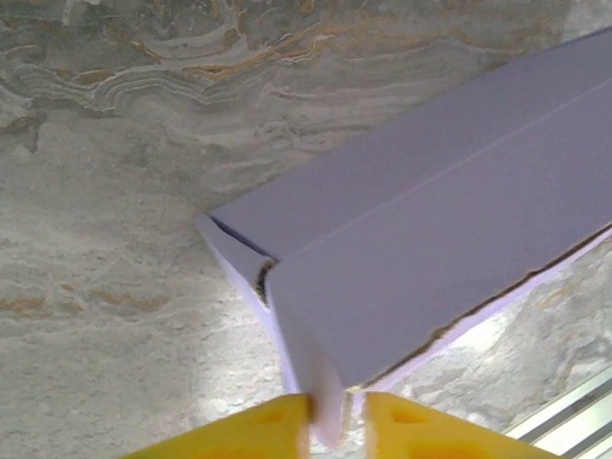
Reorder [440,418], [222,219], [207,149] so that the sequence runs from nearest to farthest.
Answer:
[440,418] < [222,219] < [207,149]

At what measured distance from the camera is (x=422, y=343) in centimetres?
8.3

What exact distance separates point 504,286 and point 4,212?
213 mm

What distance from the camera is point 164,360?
9.28 inches

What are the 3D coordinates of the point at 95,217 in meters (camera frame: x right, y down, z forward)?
(-0.097, -0.005, 0.224)

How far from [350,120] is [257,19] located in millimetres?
68

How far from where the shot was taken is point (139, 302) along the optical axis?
23.1cm

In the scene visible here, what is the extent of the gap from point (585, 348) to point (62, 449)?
1.028 feet

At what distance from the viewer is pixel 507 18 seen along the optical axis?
273 mm

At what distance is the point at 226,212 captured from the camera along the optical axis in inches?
8.75

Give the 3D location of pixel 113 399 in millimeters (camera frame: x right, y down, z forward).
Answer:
(-93, 82, 231)

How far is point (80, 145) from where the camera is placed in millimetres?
221

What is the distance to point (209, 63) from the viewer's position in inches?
9.15

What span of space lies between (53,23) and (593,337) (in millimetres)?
356

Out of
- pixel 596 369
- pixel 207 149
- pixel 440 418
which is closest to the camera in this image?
pixel 440 418

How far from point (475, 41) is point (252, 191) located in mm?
155

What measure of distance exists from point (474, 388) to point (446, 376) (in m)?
0.022

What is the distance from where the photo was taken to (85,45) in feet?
0.717

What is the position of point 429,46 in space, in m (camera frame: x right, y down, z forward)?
(0.069, -0.101, 0.262)

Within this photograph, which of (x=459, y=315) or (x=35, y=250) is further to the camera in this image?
(x=35, y=250)

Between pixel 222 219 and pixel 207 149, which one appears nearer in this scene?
pixel 222 219

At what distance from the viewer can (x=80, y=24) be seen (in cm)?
21.7
